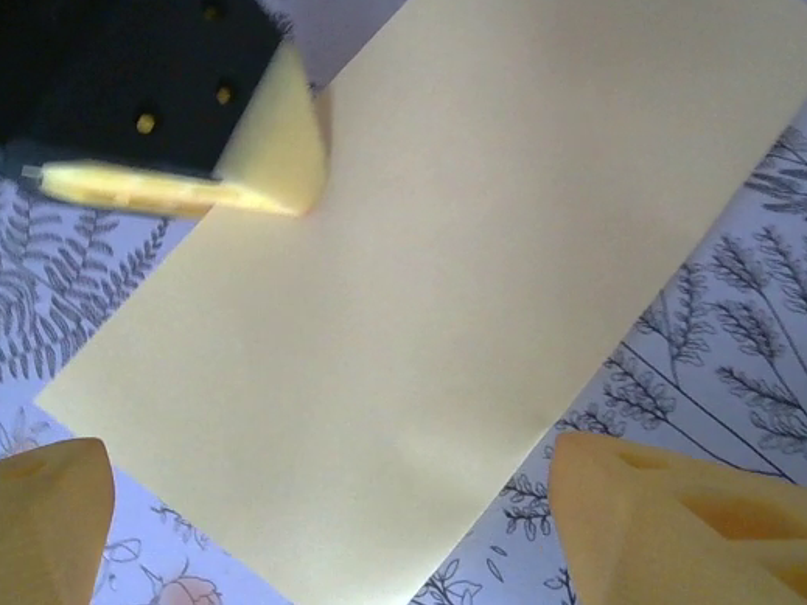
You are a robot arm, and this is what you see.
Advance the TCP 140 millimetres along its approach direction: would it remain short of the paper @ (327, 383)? no
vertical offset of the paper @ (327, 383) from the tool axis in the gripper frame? down 32 millimetres
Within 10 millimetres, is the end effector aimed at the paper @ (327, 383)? no
